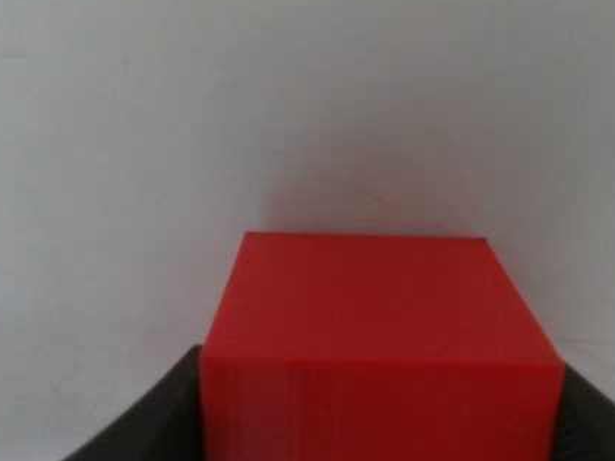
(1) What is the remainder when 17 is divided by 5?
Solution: The remainder is 2
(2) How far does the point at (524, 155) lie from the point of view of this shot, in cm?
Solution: Somewhere near 13.4 centimetres.
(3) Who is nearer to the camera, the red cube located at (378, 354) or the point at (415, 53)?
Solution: The red cube located at (378, 354) sits closer.
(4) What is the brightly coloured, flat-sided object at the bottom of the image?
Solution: It is a block shaped like a cube.
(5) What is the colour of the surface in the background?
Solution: The surface is a pale greyish white.
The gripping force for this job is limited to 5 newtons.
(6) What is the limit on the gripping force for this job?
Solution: 5 newtons
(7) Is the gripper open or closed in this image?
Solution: The gripper appears to be closed around an object, with its dark fingers on either side of it.
